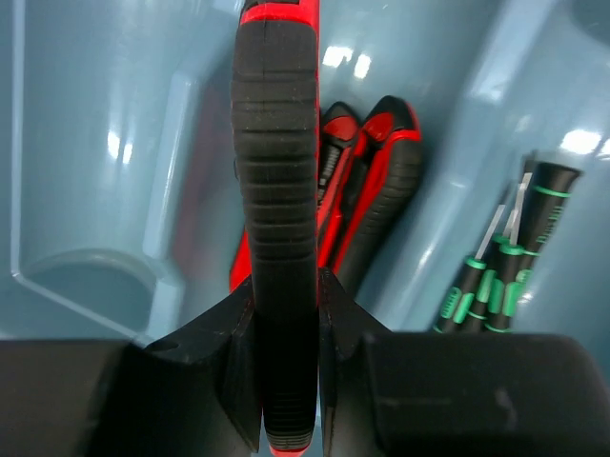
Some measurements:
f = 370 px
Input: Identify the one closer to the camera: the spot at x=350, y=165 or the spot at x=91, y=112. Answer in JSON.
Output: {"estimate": "spot at x=350, y=165"}
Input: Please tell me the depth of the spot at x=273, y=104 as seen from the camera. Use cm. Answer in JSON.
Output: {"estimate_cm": 7}
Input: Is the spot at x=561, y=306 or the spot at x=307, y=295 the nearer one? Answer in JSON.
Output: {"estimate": "spot at x=307, y=295"}
